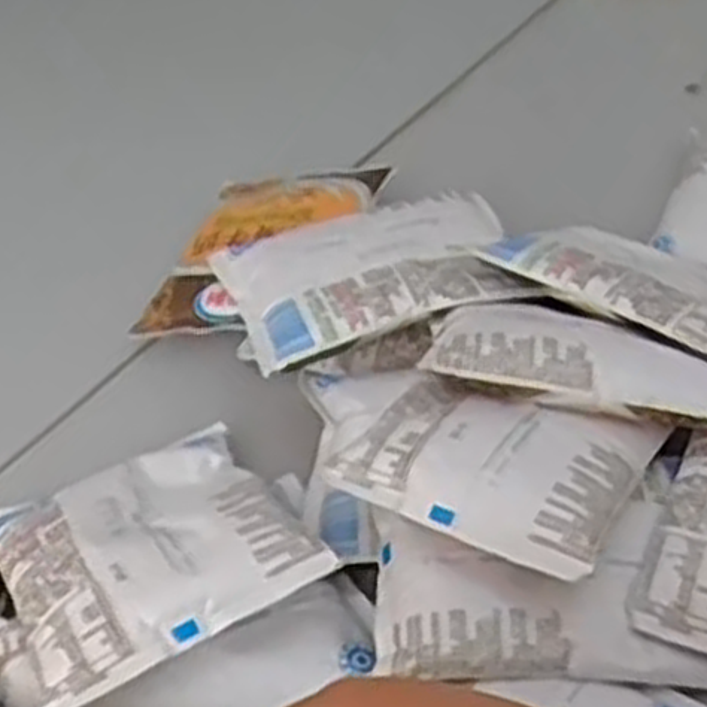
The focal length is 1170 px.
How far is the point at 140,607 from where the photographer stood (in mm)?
386

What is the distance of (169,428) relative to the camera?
531 millimetres

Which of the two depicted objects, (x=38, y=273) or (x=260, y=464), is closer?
(x=260, y=464)

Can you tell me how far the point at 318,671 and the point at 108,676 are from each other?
0.07 meters

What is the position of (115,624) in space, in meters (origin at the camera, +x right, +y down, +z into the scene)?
(-0.074, 0.084, 0.382)

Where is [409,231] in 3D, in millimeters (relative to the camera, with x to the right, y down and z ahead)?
(25, -54, 517)

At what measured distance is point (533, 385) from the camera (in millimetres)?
420

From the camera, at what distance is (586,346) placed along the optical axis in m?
0.43

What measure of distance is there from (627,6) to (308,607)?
51.3cm

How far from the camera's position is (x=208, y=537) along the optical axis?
40.9 centimetres

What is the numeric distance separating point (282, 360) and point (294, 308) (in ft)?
0.09

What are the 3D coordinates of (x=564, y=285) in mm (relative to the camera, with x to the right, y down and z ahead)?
(85, -27, 464)

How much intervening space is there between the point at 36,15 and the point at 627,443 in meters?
0.71

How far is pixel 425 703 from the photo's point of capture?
265 millimetres

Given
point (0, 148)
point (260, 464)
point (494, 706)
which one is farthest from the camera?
point (0, 148)

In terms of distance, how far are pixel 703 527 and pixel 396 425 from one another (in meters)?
0.11

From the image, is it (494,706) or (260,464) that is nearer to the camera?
(494,706)

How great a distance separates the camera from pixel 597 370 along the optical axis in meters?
0.42

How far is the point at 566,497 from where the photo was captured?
38.3cm

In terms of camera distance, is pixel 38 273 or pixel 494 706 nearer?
pixel 494 706

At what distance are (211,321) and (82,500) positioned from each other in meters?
0.12

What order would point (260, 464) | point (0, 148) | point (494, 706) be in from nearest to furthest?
point (494, 706), point (260, 464), point (0, 148)

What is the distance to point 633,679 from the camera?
38.1 cm
